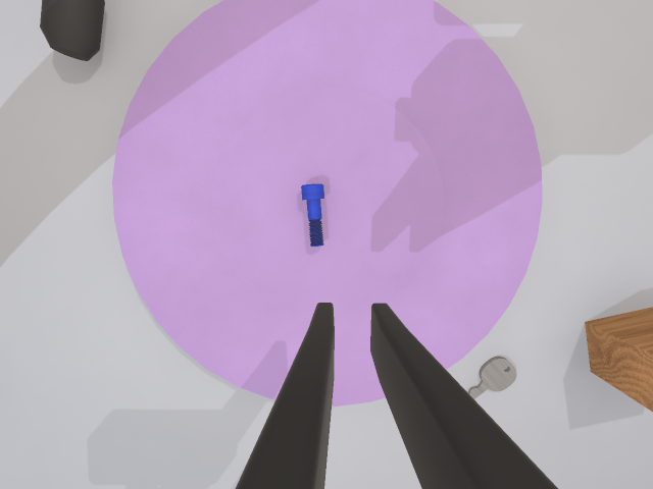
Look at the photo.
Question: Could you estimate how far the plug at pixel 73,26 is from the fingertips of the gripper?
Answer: 0.191 m

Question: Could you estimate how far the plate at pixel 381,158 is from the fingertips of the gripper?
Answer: 0.101 m

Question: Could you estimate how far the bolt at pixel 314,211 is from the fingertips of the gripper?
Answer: 0.073 m

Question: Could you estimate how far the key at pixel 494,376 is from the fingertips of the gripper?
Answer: 0.133 m

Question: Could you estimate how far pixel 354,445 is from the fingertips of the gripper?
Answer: 0.133 m

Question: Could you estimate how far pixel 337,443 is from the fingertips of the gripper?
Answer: 0.131 m

